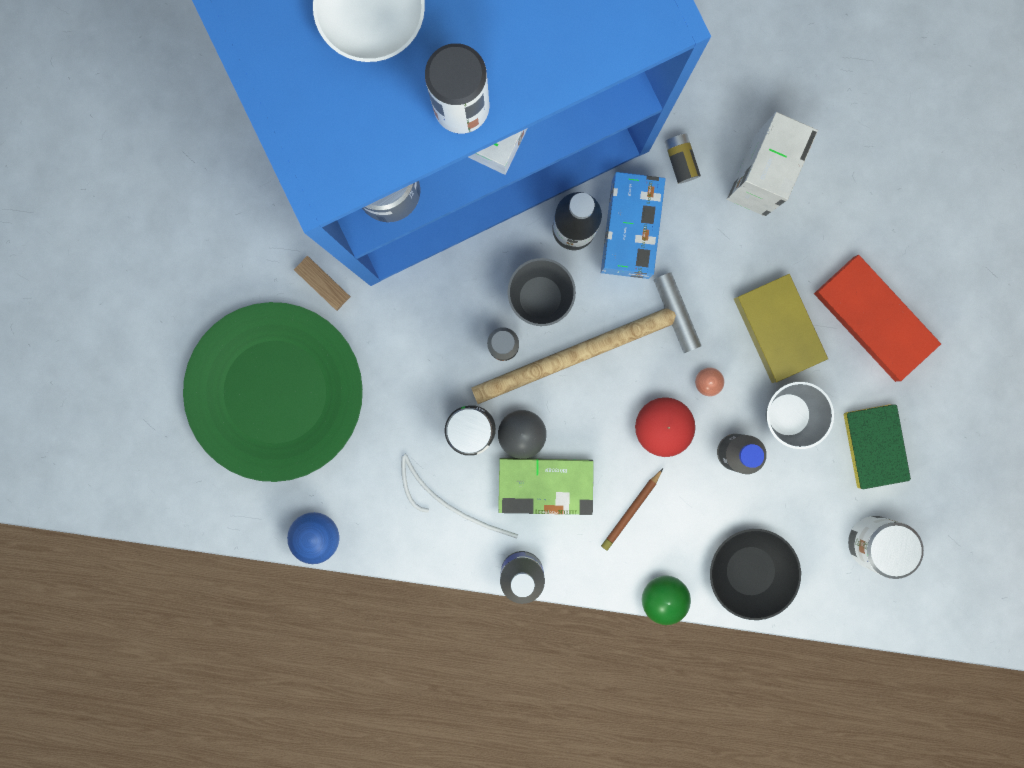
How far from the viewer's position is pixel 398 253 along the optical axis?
1891mm

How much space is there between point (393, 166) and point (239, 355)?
26.49 inches

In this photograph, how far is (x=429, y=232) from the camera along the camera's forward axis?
6.204 ft

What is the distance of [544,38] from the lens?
1307mm

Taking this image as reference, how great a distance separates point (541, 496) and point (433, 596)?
0.92 m

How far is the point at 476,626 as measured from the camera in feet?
8.93

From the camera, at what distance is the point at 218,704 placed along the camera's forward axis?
107.12 inches

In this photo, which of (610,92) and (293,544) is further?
(293,544)

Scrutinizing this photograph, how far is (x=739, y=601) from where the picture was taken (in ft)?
6.19

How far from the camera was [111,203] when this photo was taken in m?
1.91

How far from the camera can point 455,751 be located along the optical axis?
107.04 inches

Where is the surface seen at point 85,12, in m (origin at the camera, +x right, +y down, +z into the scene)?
(-0.593, -0.517, 1.912)

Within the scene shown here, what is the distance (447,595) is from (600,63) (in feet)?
5.26

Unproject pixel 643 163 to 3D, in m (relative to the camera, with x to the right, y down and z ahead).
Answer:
(0.183, -0.306, 1.908)

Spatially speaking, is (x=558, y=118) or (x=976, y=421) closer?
(x=558, y=118)

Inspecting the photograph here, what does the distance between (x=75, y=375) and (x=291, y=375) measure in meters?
0.30

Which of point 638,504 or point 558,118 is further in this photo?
point 638,504

